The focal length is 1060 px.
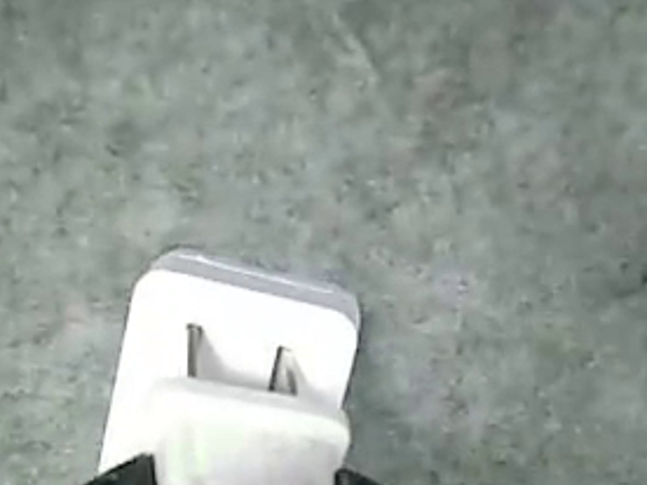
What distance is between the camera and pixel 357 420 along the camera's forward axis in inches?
6.23

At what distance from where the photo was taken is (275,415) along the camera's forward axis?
0.127 meters

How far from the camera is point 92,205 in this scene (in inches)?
5.61

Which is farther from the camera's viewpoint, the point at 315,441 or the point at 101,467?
the point at 101,467

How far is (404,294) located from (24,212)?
0.175 ft

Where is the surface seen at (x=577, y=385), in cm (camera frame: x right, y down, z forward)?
(3.7, 2.1, 15.8)

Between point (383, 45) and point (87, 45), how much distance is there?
1.49 inches

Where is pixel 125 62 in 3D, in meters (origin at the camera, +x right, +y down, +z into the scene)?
(-0.025, -0.023, 0.135)

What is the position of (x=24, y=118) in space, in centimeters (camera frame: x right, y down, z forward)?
(-3.9, -1.6, 13.8)

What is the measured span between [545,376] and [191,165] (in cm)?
6.0

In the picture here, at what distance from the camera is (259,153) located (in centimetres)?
14.1

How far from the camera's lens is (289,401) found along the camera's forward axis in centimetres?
12.9

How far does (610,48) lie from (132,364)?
0.078m

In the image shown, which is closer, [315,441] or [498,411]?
[315,441]

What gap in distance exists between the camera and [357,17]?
139 millimetres

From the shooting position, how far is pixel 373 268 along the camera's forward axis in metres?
0.148

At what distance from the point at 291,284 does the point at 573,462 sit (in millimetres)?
53

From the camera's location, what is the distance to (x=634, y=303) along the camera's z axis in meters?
0.155

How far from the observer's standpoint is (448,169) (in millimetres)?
146

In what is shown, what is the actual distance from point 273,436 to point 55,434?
0.047 m
